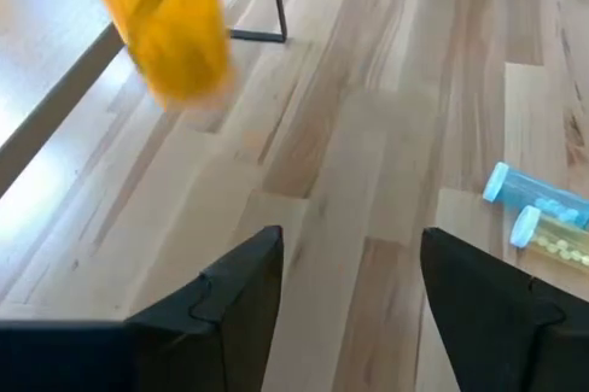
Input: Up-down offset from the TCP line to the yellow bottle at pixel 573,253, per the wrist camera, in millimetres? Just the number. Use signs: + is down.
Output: +69
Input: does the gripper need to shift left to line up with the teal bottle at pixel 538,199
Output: no
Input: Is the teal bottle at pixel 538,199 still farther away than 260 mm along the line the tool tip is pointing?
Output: no
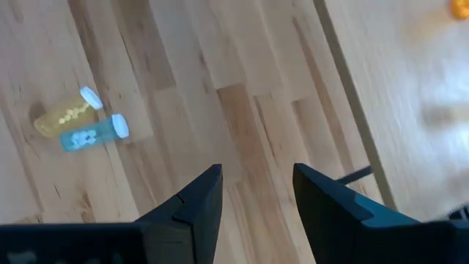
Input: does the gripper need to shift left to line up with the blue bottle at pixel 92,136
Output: yes
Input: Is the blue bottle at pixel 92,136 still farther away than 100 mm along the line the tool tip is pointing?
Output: yes
